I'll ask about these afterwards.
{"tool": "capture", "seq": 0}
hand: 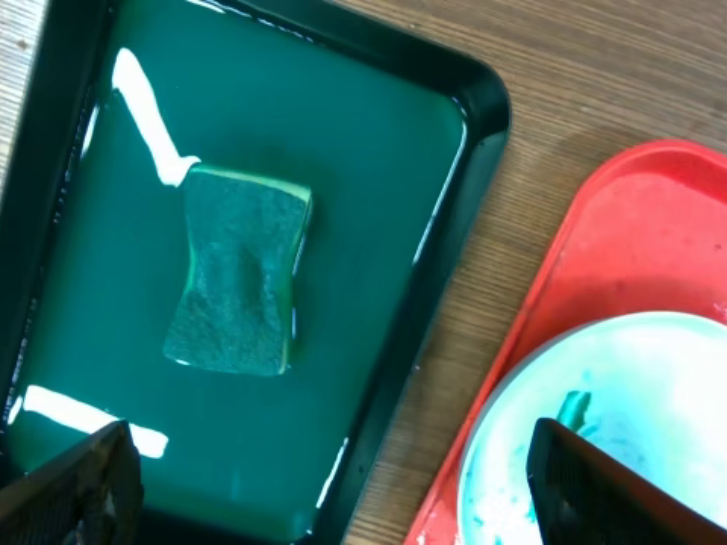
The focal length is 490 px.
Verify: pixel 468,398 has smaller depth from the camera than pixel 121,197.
no

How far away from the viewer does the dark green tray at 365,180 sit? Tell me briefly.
Around 24.0 cm.

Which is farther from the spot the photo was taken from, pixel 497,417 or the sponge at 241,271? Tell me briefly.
Pixel 497,417 is the farther one.

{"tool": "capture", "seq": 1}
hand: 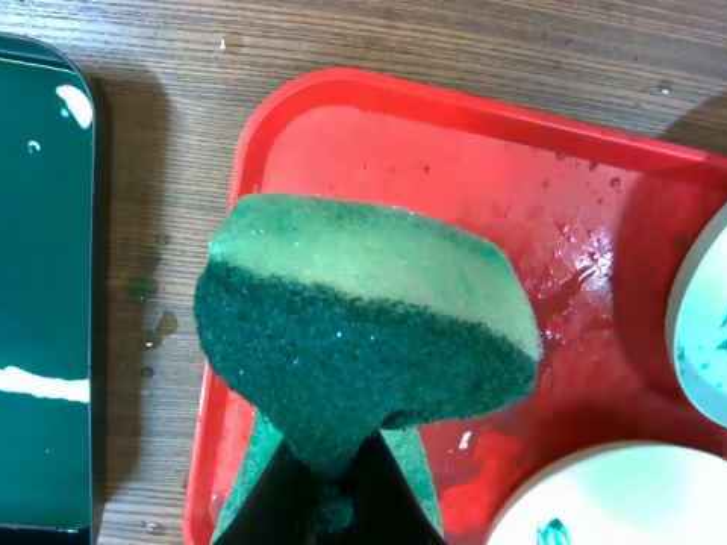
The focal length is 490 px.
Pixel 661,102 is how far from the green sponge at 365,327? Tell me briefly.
Around 25.3 cm.

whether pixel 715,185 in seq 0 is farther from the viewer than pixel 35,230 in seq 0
yes

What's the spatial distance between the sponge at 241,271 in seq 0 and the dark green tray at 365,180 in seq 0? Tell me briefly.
About 7.4 cm, straight-line.

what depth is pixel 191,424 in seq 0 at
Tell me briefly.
25.4 cm.

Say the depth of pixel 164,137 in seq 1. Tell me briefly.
Its depth is about 22.4 cm.

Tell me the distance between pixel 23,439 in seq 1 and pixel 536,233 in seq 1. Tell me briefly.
Approximately 29.8 cm.

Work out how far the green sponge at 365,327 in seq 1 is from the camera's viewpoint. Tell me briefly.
6.6 cm from the camera.

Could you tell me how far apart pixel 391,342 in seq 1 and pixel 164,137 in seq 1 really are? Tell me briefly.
Just about 19.8 cm.

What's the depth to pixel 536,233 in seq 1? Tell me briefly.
The depth is 26.0 cm.

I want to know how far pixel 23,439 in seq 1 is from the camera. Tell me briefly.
25.7 cm from the camera.

